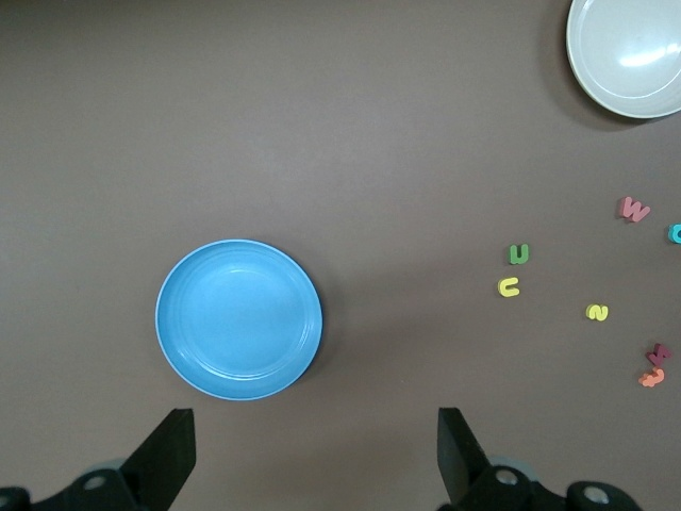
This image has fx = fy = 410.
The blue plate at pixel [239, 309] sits 51cm from the camera.
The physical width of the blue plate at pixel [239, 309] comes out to 20cm.
